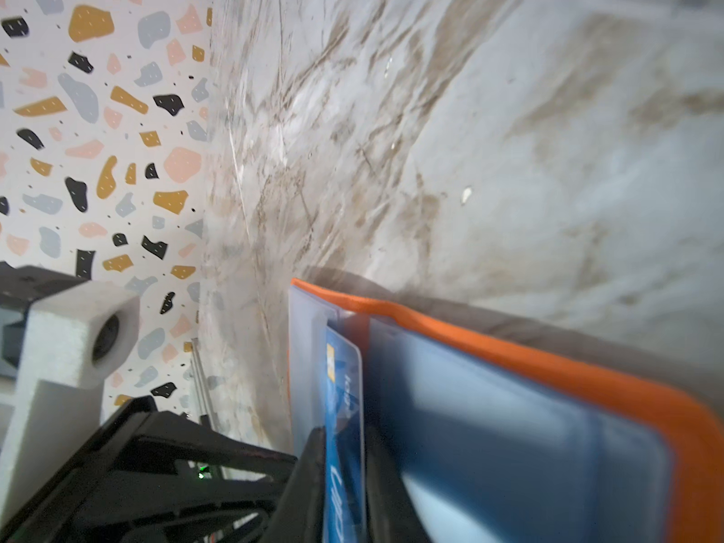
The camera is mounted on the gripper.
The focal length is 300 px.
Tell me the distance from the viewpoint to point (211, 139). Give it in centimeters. Around 42.6 cm.
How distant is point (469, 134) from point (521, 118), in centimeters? My estimate is 1.3 cm.
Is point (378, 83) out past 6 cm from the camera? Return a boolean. True
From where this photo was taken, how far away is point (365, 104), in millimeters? Close to 120 mm.
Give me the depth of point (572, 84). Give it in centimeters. About 6.2 cm from the camera.
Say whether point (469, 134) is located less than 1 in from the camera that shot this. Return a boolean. False
